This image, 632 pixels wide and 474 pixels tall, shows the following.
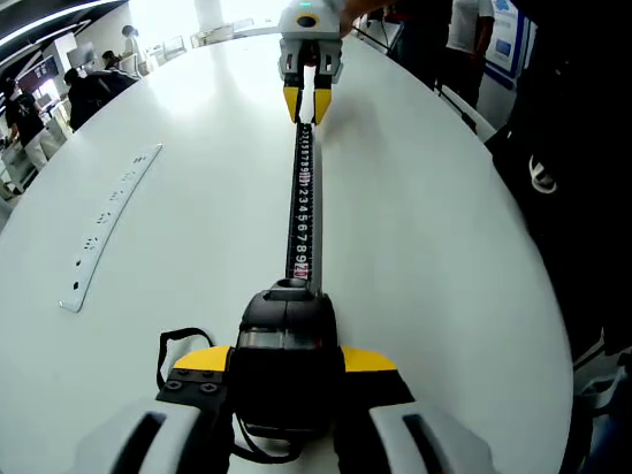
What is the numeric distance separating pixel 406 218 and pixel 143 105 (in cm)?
75.0

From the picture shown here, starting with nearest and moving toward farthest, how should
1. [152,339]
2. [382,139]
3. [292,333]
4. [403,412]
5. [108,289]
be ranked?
1. [403,412]
2. [292,333]
3. [152,339]
4. [108,289]
5. [382,139]

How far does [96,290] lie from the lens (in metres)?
0.18

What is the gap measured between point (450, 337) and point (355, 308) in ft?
0.29

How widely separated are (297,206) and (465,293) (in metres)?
0.18

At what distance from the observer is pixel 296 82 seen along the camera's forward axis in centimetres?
26.7

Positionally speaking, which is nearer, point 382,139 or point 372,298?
point 372,298

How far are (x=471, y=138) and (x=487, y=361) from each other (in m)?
0.38

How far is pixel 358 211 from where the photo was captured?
0.24m

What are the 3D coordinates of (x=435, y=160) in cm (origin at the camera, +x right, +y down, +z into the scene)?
(17.2, -10.8, 30.5)

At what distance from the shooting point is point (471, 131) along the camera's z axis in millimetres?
377

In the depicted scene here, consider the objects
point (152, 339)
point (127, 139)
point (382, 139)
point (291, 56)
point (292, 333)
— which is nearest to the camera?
point (292, 333)

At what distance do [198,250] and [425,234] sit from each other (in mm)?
223

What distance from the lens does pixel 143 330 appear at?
161 mm

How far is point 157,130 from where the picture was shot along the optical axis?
1.233 ft

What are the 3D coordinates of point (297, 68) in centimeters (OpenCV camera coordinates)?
(-1.9, -22.1, 26.3)

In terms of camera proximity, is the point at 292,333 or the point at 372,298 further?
the point at 372,298

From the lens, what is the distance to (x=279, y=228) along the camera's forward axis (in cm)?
23.0

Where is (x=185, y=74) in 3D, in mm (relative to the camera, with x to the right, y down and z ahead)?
(-476, -622, 670)

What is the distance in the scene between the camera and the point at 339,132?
0.34m

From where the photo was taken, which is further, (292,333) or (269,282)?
(269,282)

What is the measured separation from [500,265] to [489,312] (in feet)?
0.20

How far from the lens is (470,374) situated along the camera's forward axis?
147 mm
